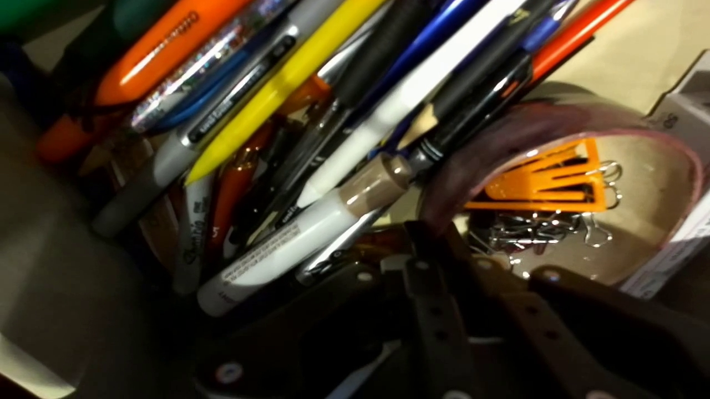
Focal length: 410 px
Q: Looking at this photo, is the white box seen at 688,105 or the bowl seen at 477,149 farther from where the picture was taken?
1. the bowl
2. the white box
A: 2. the white box
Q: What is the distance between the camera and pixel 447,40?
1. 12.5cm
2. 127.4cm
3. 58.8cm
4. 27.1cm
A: 1. 12.5cm
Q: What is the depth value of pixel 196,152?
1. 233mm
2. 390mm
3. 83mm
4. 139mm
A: 4. 139mm
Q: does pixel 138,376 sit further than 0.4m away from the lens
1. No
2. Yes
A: 1. No
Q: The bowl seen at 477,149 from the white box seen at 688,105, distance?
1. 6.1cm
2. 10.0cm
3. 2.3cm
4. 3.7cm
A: 2. 10.0cm
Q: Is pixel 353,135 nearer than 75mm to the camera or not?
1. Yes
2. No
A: 2. No
